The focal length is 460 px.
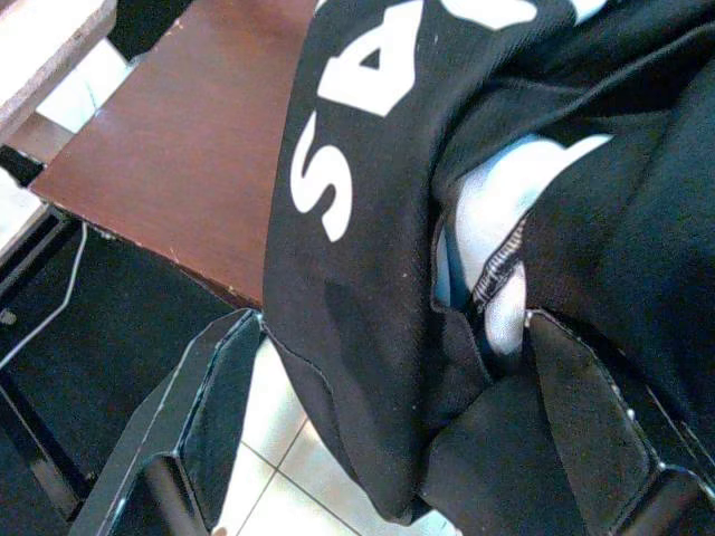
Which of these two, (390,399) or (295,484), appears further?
(295,484)

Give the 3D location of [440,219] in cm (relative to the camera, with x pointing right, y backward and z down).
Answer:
(1.9, -10.4, -1.0)

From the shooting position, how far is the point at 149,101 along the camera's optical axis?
1.124 ft

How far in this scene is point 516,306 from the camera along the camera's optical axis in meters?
0.11

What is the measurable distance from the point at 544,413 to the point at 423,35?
9.4cm

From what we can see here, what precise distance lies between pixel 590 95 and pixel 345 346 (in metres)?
0.09

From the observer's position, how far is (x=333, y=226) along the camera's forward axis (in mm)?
126

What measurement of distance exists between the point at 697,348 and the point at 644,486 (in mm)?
25

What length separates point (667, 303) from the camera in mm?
77

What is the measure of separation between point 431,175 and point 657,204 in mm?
42

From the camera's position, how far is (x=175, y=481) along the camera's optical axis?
0.07 meters

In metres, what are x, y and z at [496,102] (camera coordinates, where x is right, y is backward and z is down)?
(0.029, -0.095, -0.034)

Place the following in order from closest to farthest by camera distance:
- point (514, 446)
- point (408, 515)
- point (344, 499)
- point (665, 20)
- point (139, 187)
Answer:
point (665, 20) < point (514, 446) < point (408, 515) < point (139, 187) < point (344, 499)

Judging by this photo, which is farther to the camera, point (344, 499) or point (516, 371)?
point (344, 499)

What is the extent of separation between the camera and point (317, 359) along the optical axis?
162 millimetres

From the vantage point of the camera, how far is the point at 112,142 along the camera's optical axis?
12.89 inches

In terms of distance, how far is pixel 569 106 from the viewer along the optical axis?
3.66 inches

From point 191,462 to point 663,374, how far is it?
7.8 centimetres

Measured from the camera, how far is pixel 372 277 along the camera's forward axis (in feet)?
0.39

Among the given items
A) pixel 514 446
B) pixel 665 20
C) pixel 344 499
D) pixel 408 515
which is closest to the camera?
pixel 665 20

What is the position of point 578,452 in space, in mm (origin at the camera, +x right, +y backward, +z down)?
(43, -87, 37)

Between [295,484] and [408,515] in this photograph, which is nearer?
[408,515]

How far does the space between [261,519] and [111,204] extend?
817 millimetres
